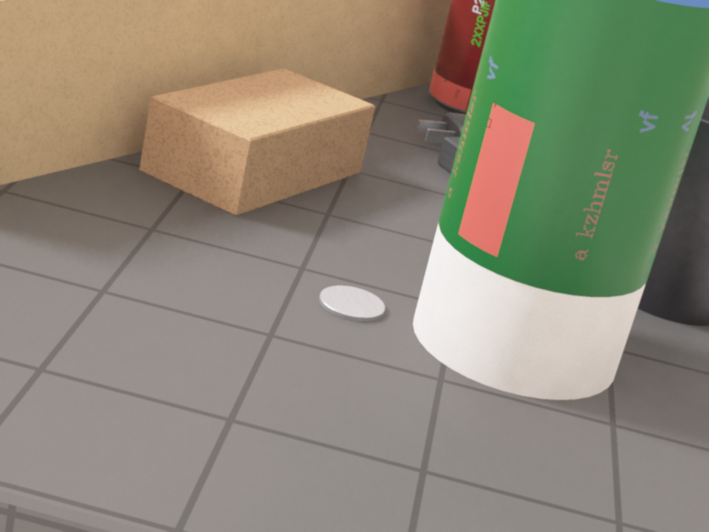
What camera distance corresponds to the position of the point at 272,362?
1.462 ft

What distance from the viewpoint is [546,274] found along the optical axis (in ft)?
1.45

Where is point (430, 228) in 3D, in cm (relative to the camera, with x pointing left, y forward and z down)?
(-3.3, 58.3, -1.6)

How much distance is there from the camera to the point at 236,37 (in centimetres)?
61.7

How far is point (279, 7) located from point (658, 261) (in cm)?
21.9

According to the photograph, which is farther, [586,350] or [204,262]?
[204,262]

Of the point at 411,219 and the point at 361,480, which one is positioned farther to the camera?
the point at 411,219

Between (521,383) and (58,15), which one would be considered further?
(58,15)

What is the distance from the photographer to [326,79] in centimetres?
69.5

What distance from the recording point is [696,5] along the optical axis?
0.41 m

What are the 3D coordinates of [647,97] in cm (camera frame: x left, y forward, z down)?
(-9.1, 41.9, -5.2)

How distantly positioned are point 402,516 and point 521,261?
104 mm

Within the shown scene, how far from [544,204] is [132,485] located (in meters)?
0.16

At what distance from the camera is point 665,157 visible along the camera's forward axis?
43.4 centimetres

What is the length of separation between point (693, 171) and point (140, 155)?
23.4 cm

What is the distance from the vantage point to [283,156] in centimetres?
56.1

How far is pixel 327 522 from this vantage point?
37.1 centimetres

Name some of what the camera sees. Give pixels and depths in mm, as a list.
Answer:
- box (255, 139): 538 mm
